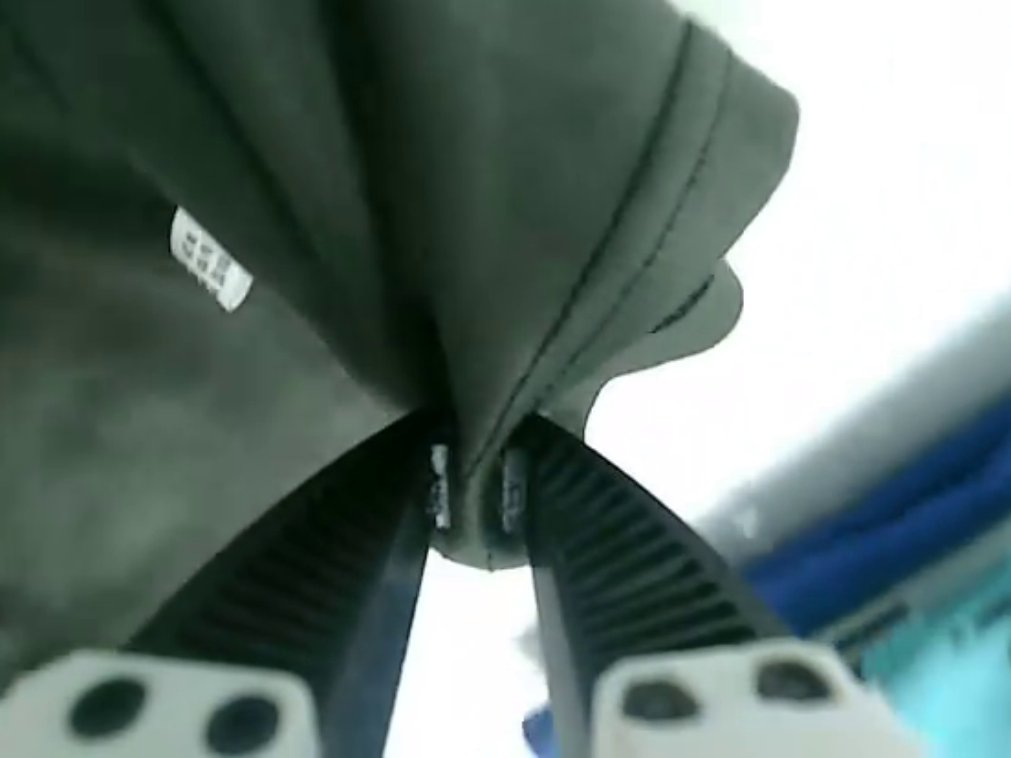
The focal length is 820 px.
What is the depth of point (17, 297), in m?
0.162
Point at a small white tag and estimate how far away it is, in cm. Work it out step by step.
Location: (209, 259)
Endpoints: (170, 225), (244, 299)
Span in the image = sqrt((244 - 170)^2 + (299 - 225)^2) = 105 px
True span ≈ 1.9 cm
Depth = focal length * true span / span in the image = 820 * 1.9 / 105 = 14.8 cm
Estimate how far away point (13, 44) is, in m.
0.138
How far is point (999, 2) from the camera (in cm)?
12.9
